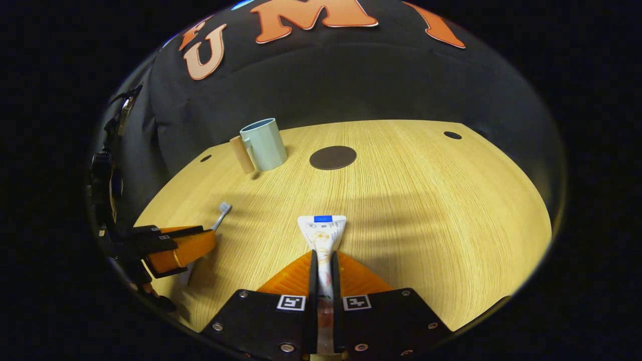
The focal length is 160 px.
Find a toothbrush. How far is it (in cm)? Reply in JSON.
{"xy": [226, 206], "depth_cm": 22.7}
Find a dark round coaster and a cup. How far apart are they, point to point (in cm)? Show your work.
Dark round coaster: at (335, 157), depth ≈ 28.7 cm
Cup: at (257, 144), depth ≈ 25.6 cm
Offset across the image ≈ 13.7 cm
Depth offset = 28.7 - 25.6 = 3.1 cm
Straight-line distance = √(offset across the image² + depth offset²) = √(13.7² + 3.1²) = 14.0 cm
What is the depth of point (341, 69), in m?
0.319
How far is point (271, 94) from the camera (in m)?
0.402
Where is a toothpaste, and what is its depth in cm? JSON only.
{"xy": [324, 236], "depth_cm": 13.6}
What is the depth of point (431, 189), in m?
0.184
